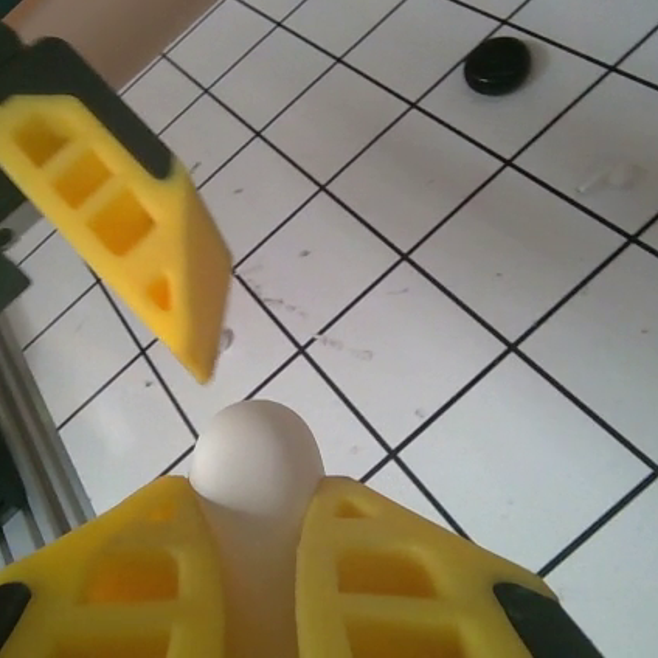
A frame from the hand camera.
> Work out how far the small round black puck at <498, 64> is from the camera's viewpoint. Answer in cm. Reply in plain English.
In this image, the depth of the small round black puck at <498, 64> is roughly 46.1 centimeters.
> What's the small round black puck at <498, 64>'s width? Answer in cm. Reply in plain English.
The small round black puck at <498, 64> has a width of 4.7 centimeters.
